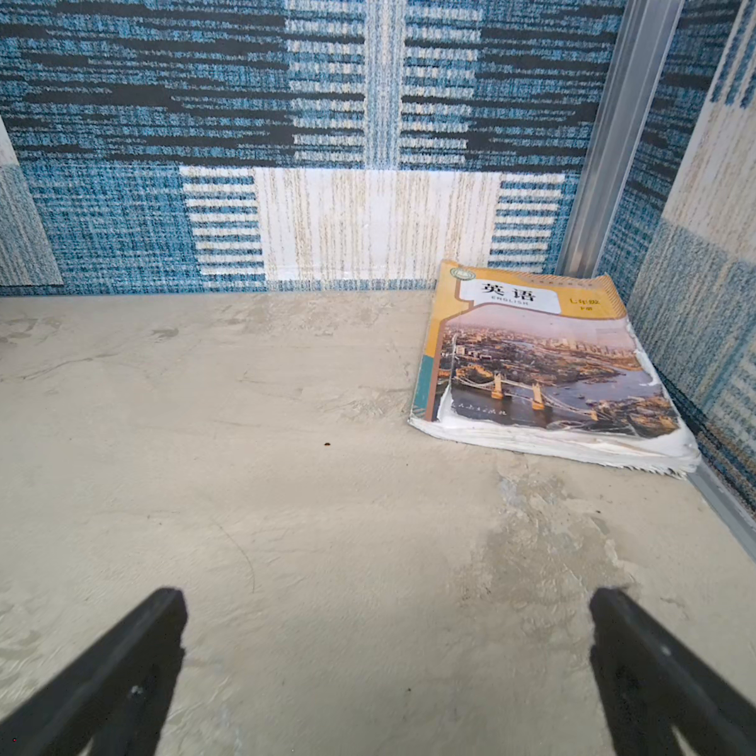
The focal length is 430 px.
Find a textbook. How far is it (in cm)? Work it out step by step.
Location: (544, 366)
Edge pixels: (425, 343), (660, 380)
Span in pixels = sqrt((660 - 425)^2 + (380 - 343)^2) = 238 px
Actual span: about 18.4 cm
Distance from the camera = focal length * actual span / span in pixels = 430 * 18.4 / 238 = 33.2 cm
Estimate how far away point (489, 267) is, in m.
0.51
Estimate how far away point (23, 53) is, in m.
0.36
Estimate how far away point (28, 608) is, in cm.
19.7
